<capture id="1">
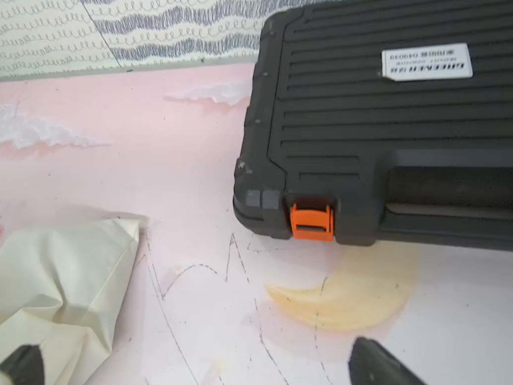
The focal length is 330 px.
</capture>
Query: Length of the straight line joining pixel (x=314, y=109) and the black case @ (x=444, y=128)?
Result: ~10.6 centimetres
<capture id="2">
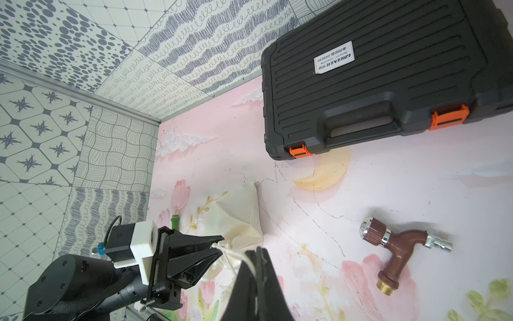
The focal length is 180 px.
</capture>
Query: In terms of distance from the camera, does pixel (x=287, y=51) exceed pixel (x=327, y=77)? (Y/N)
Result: Y
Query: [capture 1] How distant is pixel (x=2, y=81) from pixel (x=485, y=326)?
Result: ~93.2 centimetres
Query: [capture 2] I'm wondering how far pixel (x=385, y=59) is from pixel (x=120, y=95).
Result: ~88.7 centimetres
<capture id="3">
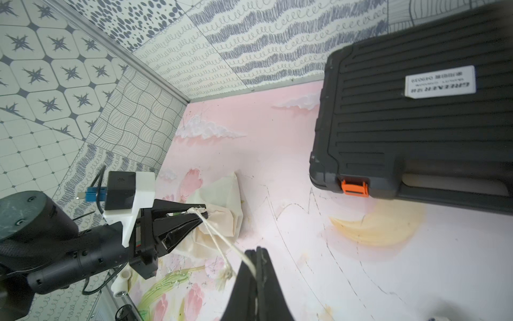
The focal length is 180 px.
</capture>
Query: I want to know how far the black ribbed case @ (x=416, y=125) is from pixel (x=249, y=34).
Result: ~39.6 centimetres
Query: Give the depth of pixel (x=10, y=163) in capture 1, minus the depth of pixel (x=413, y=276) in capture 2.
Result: 23.4 centimetres
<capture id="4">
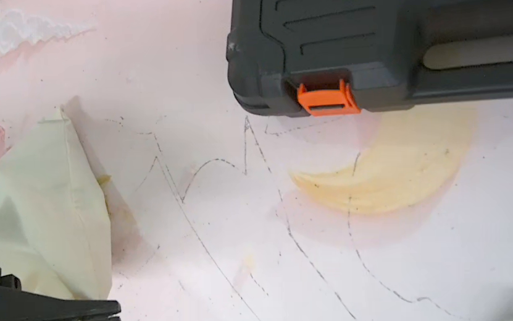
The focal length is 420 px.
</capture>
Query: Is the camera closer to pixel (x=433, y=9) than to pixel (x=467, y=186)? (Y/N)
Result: Y
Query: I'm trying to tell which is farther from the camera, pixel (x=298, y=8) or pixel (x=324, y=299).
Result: pixel (x=324, y=299)
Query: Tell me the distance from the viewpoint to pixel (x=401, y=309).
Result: ~32.6 centimetres
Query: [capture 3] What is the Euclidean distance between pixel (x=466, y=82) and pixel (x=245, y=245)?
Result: ~45.2 centimetres
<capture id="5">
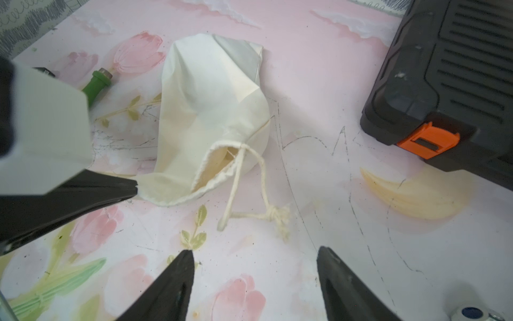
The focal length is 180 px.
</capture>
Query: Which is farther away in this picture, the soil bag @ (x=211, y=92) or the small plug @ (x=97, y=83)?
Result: the small plug
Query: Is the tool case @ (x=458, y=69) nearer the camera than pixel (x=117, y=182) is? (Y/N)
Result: N
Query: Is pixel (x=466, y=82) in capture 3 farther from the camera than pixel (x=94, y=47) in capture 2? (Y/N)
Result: N
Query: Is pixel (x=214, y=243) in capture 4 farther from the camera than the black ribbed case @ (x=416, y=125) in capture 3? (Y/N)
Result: Y
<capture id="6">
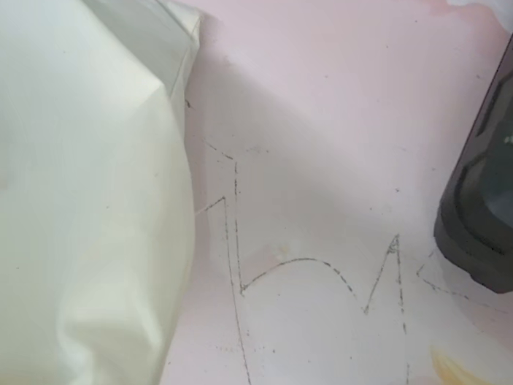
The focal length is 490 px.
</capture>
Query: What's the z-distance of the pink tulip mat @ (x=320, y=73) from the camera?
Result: ~34.8 centimetres
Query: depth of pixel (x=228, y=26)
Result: ~36.2 centimetres
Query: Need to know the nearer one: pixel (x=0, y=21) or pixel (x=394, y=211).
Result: pixel (x=0, y=21)
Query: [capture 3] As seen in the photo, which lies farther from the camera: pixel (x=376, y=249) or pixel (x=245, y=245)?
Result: pixel (x=245, y=245)
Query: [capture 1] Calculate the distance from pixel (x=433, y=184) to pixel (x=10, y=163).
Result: ~61.1 centimetres
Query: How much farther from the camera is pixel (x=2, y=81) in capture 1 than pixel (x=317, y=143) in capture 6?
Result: 36.1 centimetres
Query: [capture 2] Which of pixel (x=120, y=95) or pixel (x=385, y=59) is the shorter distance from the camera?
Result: pixel (x=385, y=59)
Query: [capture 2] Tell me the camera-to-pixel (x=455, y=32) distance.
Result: ~24.8 centimetres
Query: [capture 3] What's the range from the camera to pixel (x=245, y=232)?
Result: ~42.9 centimetres
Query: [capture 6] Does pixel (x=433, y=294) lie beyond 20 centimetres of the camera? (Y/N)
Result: Y
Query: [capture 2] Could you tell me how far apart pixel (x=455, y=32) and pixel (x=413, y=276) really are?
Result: ~33.8 centimetres
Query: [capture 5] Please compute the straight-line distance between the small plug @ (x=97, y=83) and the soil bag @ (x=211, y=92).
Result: ~23.9 centimetres
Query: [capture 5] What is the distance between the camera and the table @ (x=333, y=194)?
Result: ~24.6 centimetres
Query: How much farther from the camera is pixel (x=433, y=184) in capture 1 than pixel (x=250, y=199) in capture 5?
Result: 6.6 centimetres
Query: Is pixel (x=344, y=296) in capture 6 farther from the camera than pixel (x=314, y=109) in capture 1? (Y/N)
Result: N
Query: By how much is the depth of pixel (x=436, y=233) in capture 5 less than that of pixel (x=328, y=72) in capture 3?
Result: 14.5 centimetres
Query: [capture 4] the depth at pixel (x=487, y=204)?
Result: ~31.4 centimetres
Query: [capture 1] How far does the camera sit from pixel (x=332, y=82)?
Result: ~35.5 centimetres
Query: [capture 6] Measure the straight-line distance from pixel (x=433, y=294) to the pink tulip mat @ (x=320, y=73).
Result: ~15.8 centimetres
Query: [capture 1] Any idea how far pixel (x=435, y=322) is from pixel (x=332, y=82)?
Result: ~21.8 centimetres
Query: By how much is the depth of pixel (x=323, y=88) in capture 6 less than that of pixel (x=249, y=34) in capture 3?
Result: 10.7 centimetres
